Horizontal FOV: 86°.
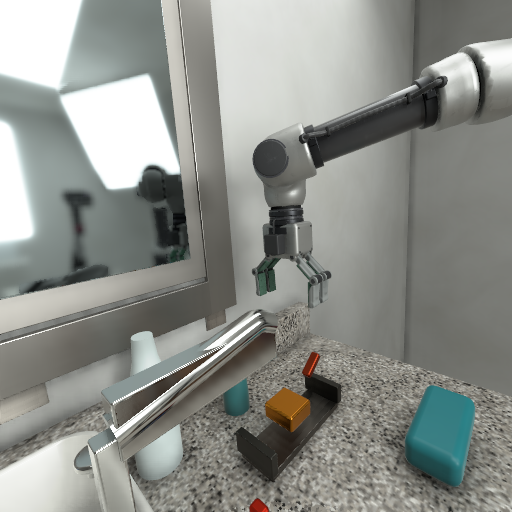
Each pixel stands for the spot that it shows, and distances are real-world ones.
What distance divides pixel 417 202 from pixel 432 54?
2.579ft

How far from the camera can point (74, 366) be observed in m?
0.437

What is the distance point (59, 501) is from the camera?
1.208ft

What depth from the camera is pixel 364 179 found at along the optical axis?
3.926 ft

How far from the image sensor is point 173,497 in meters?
0.408

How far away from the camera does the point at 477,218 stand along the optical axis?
1.465 m

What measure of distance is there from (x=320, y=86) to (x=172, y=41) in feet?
1.810

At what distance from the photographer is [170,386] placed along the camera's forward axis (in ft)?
0.737

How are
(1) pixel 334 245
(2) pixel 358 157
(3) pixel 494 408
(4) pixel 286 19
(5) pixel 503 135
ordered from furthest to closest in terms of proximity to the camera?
1. (5) pixel 503 135
2. (2) pixel 358 157
3. (1) pixel 334 245
4. (4) pixel 286 19
5. (3) pixel 494 408

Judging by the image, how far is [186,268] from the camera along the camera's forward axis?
1.895ft

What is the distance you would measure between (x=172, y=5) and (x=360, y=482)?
87.7 centimetres

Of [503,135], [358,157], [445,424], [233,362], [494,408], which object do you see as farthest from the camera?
[503,135]

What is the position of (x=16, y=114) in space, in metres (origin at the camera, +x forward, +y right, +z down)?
(0.361, -0.317, -0.187)

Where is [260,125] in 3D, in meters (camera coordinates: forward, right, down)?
(0.712, 0.012, -0.341)

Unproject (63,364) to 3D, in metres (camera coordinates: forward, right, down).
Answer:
(0.426, -0.301, 0.170)

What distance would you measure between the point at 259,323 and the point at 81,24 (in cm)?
50.4

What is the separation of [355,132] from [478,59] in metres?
0.142

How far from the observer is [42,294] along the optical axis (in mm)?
404

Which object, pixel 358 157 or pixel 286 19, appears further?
pixel 358 157

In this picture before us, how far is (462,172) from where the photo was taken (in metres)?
1.475

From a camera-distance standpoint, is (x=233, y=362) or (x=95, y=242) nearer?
(x=233, y=362)

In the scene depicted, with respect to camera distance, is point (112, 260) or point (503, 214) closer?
point (112, 260)

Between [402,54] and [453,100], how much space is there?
58.53 inches
